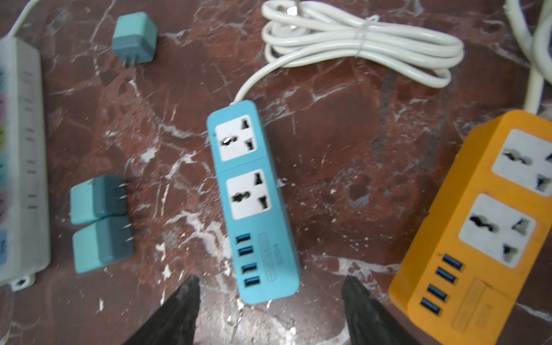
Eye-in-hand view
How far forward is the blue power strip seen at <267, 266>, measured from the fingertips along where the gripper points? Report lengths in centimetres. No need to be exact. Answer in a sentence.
In the pointing direction, the distance still to close between the jaws and the blue power strip seen at <267, 266> is 4cm.
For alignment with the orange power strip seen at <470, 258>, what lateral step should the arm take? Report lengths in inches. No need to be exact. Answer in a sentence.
Measured left/right from the fingertips, the orange power strip seen at <470, 258> sits 5in to the right.
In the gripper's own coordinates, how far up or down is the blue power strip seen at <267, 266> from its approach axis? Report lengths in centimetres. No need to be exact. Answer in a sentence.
For the arm to point straight at the blue power strip seen at <267, 266>, its up/down shift in the gripper's own frame is 4cm down.
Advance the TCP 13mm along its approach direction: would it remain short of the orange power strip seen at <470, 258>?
Yep.
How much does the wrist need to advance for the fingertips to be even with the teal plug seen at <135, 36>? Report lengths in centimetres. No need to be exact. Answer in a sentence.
Along where the gripper points, the separation between its tips and the teal plug seen at <135, 36> is 21cm.
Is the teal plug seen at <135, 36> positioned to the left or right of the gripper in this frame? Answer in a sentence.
From the hand's current position, the teal plug seen at <135, 36> is to the left.
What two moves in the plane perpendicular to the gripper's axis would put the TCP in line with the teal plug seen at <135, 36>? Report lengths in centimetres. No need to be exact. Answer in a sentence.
To line the gripper up with the teal plug seen at <135, 36> in its own frame, it should move 16cm to the left and 12cm up.
